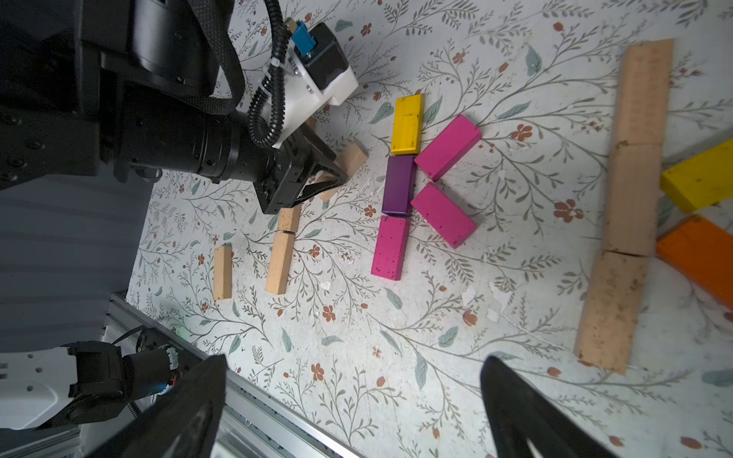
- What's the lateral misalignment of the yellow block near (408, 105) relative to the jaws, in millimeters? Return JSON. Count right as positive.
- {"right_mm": 57}
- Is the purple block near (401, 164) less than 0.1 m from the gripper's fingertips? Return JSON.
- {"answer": false}
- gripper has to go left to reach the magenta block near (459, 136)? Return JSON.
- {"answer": false}
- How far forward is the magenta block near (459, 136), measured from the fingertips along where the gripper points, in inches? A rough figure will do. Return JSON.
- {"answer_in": 8}
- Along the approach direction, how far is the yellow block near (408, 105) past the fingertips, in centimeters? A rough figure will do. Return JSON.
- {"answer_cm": 25}
